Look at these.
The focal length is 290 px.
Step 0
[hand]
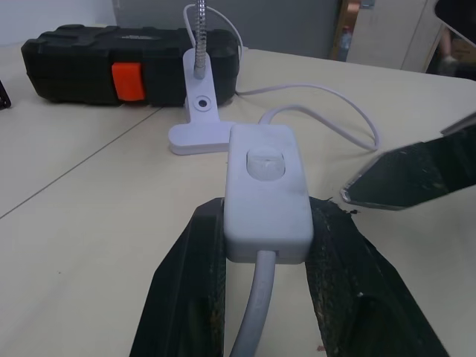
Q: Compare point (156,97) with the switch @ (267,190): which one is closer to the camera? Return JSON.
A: {"value": "switch @ (267,190)"}
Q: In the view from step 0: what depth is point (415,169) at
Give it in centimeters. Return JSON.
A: {"value_cm": 13.1}
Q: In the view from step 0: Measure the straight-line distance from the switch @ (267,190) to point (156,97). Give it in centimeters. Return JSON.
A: {"value_cm": 29.4}
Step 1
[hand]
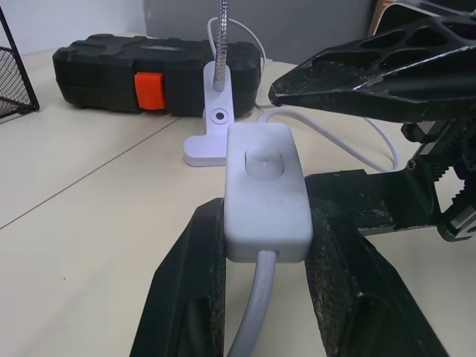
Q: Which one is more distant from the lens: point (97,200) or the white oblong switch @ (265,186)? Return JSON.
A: {"value": "point (97,200)"}
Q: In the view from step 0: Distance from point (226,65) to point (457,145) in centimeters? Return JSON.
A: {"value_cm": 25.9}
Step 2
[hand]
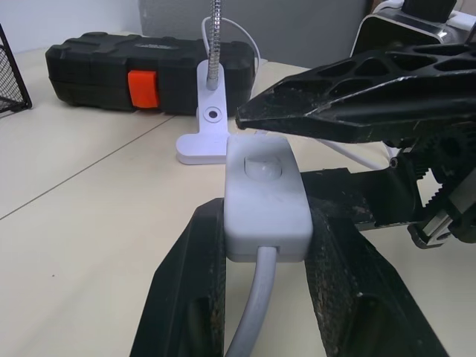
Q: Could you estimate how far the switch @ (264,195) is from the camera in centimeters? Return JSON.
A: {"value_cm": 8.3}
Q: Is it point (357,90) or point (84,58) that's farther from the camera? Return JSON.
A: {"value": "point (84,58)"}
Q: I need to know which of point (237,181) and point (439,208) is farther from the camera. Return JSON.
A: {"value": "point (439,208)"}
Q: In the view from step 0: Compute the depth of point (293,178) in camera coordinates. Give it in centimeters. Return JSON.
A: {"value_cm": 8.8}
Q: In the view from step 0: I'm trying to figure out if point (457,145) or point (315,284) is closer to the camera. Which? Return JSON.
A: {"value": "point (315,284)"}
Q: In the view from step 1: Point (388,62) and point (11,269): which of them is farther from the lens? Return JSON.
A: {"value": "point (11,269)"}
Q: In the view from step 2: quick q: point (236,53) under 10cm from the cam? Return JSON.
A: {"value": false}
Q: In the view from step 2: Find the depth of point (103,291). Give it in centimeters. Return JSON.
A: {"value_cm": 17.0}
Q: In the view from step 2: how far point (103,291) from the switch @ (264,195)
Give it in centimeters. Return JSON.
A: {"value_cm": 13.7}
